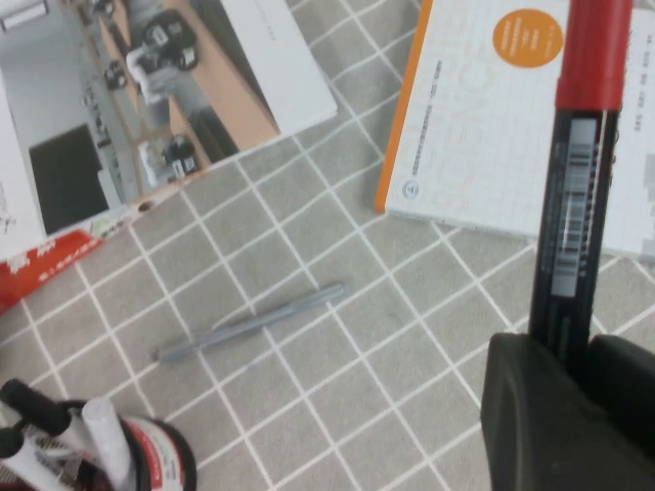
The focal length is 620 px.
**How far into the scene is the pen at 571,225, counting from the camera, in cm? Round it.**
approximately 10 cm

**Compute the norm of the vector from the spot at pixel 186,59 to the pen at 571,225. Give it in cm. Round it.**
approximately 44 cm

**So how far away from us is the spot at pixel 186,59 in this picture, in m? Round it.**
approximately 0.49 m

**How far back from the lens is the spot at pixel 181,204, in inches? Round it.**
approximately 19 in

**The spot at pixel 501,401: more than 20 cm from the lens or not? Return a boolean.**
false

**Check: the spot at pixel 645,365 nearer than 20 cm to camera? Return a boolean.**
true

